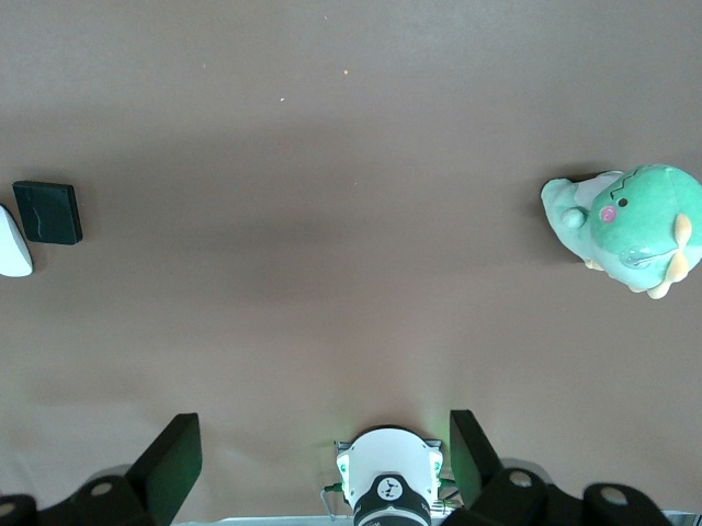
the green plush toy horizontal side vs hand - Right.
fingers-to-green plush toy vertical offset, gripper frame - 6.8 cm up.
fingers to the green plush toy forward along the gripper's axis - 24.2 cm.
